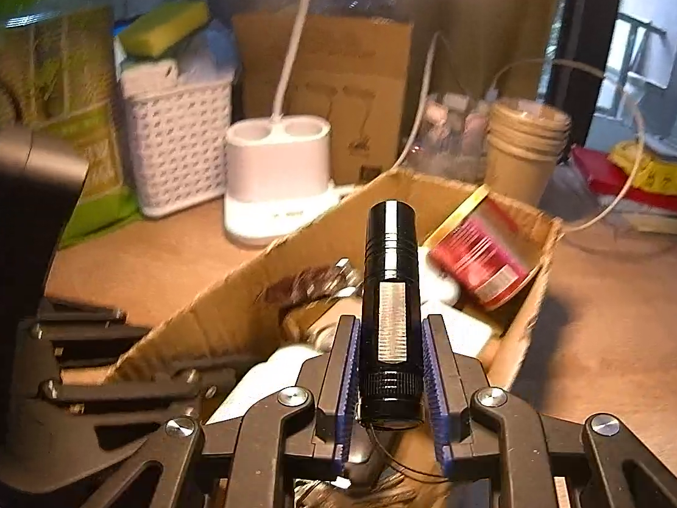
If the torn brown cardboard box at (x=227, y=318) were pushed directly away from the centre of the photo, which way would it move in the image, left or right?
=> left
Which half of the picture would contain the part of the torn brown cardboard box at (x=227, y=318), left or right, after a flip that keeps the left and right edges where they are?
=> left
